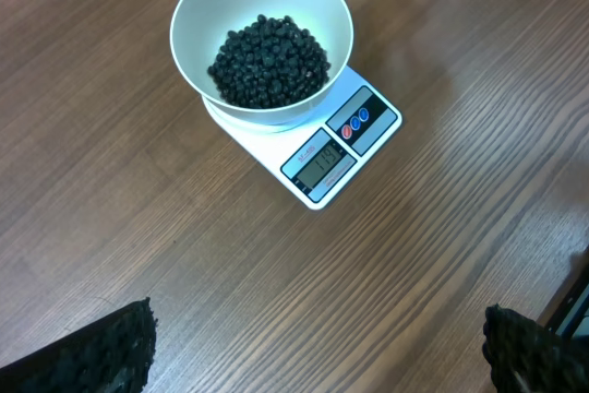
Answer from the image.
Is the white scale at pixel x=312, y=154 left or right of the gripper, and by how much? 0.016 m left.
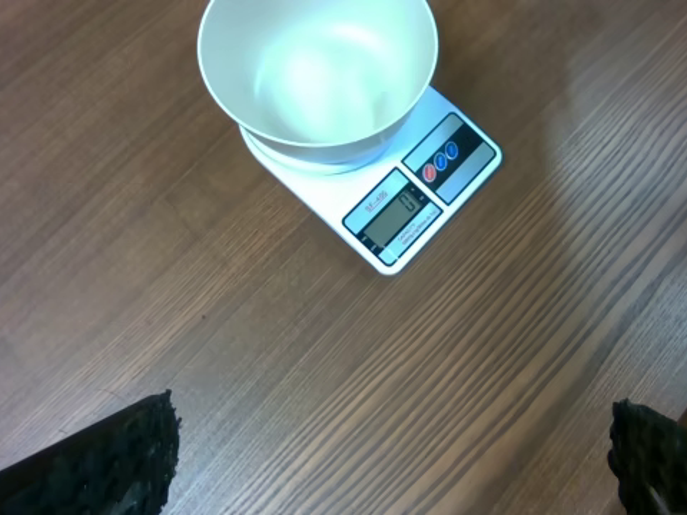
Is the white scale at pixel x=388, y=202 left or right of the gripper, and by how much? 0.012 m left.
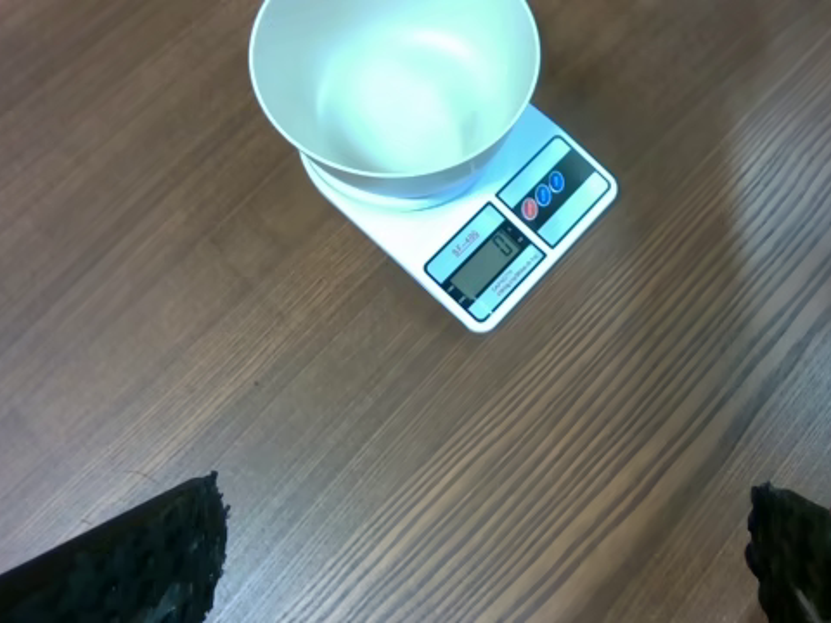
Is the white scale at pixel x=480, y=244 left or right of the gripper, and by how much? 0.012 m left.
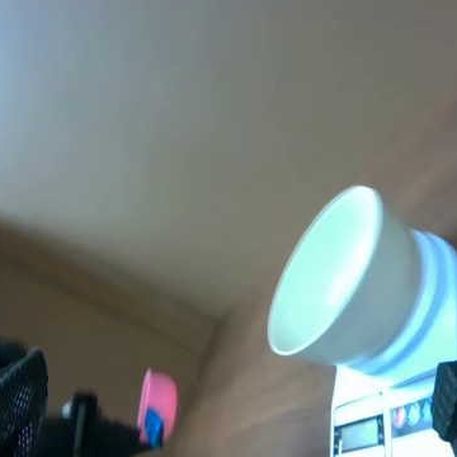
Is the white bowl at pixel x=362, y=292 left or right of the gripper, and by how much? 0.081 m right.
